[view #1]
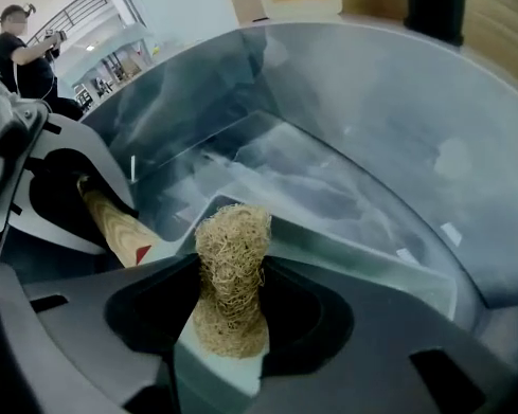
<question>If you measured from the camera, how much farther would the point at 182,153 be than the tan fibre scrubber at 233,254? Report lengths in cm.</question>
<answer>12.9</answer>
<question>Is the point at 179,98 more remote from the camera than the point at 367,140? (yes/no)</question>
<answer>yes</answer>
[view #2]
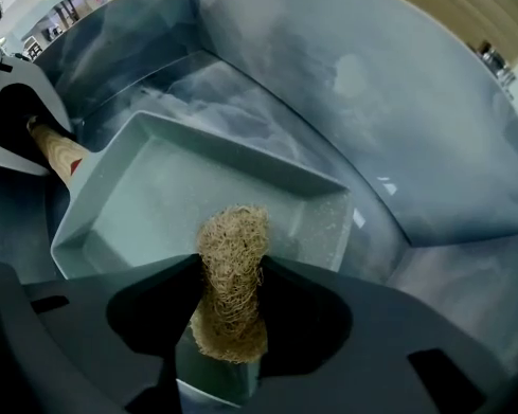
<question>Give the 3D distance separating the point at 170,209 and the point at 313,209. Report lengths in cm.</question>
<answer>11.7</answer>
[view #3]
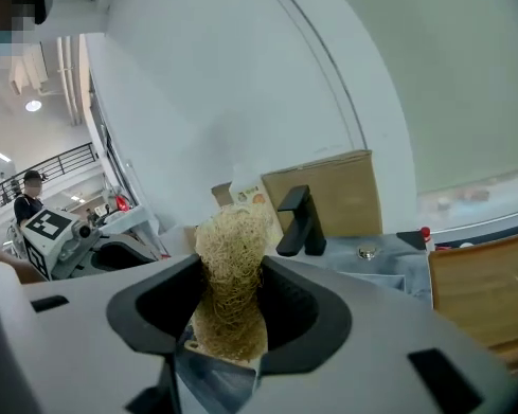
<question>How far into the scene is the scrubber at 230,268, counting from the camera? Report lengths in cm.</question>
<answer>8.7</answer>
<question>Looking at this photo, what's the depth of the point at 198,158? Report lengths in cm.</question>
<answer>66.6</answer>
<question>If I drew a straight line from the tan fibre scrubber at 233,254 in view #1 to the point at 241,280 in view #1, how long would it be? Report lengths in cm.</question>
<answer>1.5</answer>
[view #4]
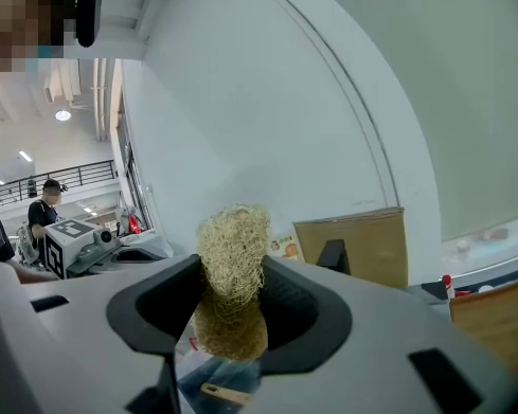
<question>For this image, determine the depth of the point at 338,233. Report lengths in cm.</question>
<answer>42.6</answer>
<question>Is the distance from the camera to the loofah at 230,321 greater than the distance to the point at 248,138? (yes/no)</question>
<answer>no</answer>
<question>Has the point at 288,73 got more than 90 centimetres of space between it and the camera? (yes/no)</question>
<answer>no</answer>
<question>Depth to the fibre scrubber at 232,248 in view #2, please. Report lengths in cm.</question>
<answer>9.2</answer>
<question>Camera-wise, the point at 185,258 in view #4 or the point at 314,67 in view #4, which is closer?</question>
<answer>point at 185,258 in view #4</answer>
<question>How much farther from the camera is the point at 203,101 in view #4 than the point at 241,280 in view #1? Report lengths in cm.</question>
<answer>55.4</answer>
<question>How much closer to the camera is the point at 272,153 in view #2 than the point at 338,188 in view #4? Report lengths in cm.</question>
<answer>32.2</answer>
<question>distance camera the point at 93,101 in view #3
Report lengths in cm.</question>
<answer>239.5</answer>
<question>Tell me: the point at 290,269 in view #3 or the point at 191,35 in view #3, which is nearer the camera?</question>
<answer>point at 290,269 in view #3</answer>
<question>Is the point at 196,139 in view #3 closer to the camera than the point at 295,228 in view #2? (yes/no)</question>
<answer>no</answer>
